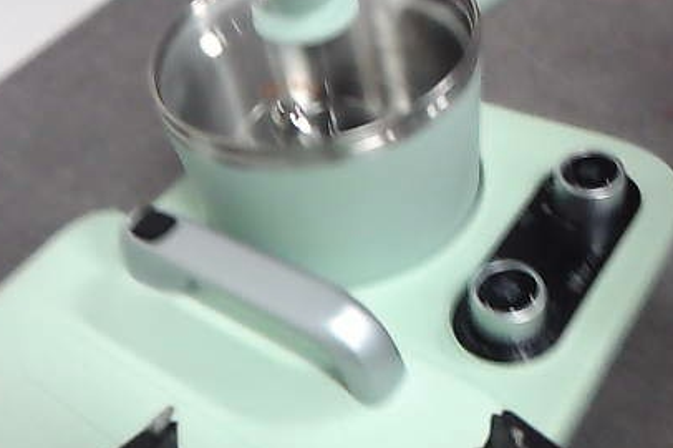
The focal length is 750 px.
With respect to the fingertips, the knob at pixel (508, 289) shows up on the right side of the frame.
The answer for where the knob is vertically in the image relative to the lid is down.
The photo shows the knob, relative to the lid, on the right.
